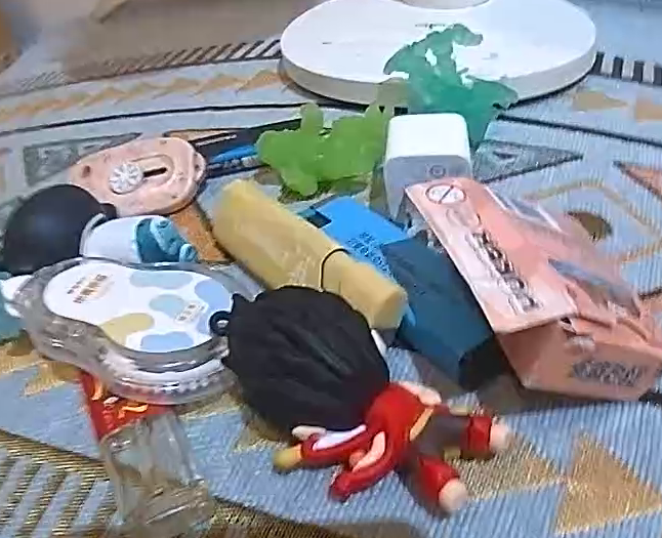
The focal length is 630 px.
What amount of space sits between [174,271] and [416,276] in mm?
70

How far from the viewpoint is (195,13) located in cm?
43.3

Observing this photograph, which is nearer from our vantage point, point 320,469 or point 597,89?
point 320,469

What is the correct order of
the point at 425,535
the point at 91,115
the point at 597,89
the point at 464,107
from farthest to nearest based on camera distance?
the point at 91,115
the point at 597,89
the point at 464,107
the point at 425,535

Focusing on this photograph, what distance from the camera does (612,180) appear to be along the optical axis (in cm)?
21.4

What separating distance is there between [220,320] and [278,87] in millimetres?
183

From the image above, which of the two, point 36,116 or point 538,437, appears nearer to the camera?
point 538,437

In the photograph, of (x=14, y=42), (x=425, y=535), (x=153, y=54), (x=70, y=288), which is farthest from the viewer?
(x=14, y=42)

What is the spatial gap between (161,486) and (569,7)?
12.04 inches

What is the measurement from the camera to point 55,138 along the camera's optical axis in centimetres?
32.8

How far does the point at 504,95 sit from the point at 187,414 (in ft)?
0.555

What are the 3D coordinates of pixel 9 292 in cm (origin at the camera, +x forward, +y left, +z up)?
(17.2, 9.5, -0.2)

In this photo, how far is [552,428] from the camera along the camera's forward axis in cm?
14.2

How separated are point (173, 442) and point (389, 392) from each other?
0.191 feet

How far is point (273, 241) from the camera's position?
187 millimetres

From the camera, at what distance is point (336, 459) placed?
5.37 inches

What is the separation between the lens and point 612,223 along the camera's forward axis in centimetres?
19.6

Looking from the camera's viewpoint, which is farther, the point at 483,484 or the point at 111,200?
the point at 111,200

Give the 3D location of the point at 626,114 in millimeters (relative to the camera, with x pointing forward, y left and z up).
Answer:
(248, -125, 74)

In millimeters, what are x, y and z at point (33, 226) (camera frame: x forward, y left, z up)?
(195, 98, 19)

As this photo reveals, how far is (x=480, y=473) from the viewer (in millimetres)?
136

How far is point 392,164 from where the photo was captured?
7.63 inches

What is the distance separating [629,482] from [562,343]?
0.040m
